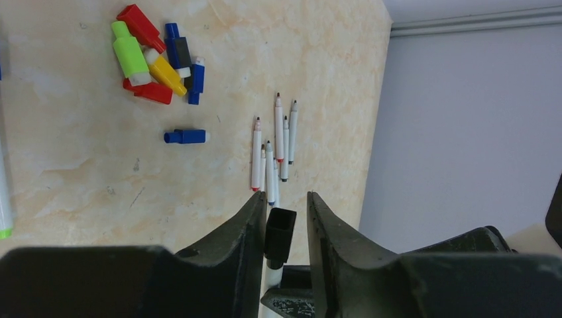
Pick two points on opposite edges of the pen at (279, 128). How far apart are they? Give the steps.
True size: about 8.8 cm
Endpoints: (278, 93), (280, 162)
Size in the image = sqrt((280 - 278)^2 + (162 - 93)^2) = 69 px
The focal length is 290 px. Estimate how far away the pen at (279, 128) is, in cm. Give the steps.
Distance = focal length * true size / size in the image = 290 * 8.8 / 69 = 37.0 cm
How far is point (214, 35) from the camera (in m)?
0.262
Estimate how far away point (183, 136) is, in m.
0.236
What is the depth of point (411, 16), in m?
0.697
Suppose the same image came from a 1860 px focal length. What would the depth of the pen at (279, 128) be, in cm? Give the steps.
Distance = focal length * true size / size in the image = 1860 * 8.8 / 69 = 237.2 cm
